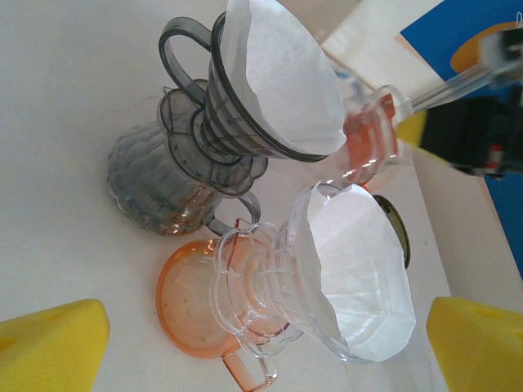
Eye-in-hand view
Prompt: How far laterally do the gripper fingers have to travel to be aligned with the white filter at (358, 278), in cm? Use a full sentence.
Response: The sideways correction needed to align the end effector with the white filter at (358, 278) is 6cm right.

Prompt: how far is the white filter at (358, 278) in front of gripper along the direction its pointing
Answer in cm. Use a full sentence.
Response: Along the tool axis, the white filter at (358, 278) sits beyond the tool tip by 11cm.

